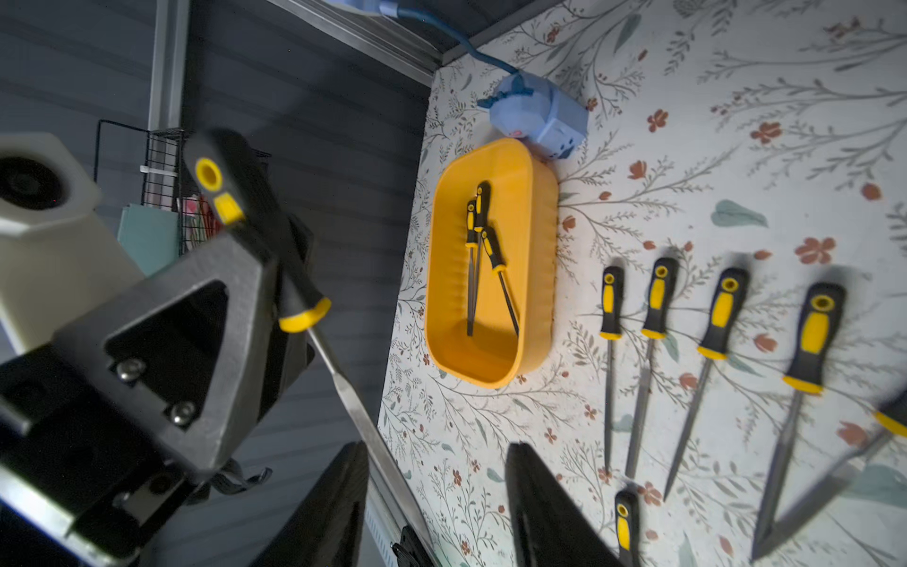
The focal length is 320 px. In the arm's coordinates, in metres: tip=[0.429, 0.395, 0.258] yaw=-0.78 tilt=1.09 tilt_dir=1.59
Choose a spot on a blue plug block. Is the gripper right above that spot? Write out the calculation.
Blue plug block: at (540, 117)
Going straight down, the gripper lands at: (709, 393)
Offset right in the image ≈ -0.078 m
Offset up in the image ≈ 0.230 m
Image right, in the arm's axes = (cos(yaw), sin(yaw)) = (cos(-0.78), sin(-0.78)) = (0.711, -0.703)
Image up, in the arm's axes = (-sin(yaw), cos(yaw)) = (0.703, 0.711)
Move = offset right × image right + offset up × image up = -0.078 × (0.711, -0.703) + 0.230 × (0.703, 0.711) = (0.106, 0.218) m
Goal = tip + move = (0.429, 0.395) + (0.106, 0.218) = (0.535, 0.613) m
Length of the move = √(0.106² + 0.218²) = 0.242 m
Lined up (within 0.02 m)? 0.242 ≥ 0.02, so no
